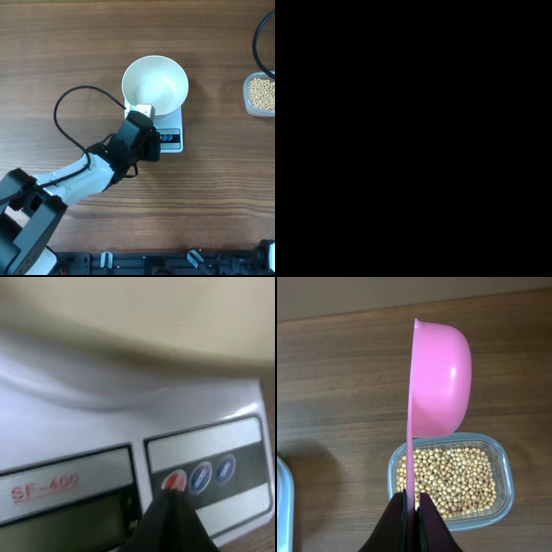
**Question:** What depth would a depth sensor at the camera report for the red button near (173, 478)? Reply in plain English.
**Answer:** Depth: 0.111 meters.

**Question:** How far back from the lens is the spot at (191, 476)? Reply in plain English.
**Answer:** 0.113 meters from the camera.

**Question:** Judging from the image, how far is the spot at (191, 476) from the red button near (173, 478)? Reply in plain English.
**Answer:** roughly 0.009 meters

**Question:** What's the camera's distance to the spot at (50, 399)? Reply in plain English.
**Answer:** Close to 0.100 meters.

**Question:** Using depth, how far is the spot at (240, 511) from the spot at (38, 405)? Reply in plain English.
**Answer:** approx 0.106 meters

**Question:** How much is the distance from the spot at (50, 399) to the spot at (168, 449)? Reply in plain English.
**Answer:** Roughly 0.052 meters.

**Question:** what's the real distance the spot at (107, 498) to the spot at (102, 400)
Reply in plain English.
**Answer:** It comes to 0.039 meters.

